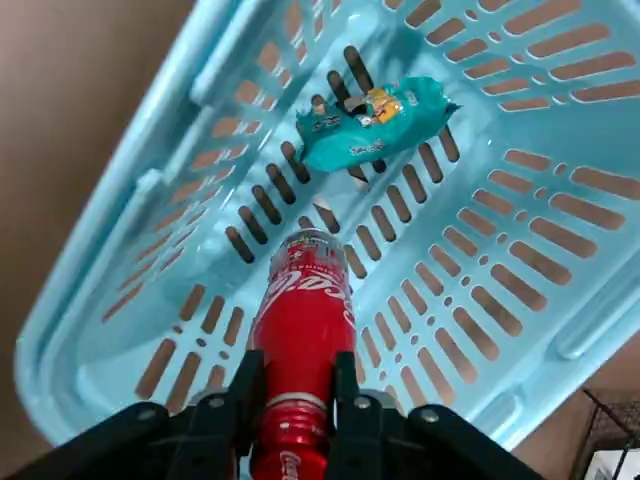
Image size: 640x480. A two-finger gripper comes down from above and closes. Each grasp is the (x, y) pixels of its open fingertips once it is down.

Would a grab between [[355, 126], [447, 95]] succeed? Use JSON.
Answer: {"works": false, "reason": "finger_hits_object"}

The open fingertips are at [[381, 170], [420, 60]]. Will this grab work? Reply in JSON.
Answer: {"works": false, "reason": "blocked"}

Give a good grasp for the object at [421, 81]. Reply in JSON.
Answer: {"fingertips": [[342, 83], [412, 159]]}

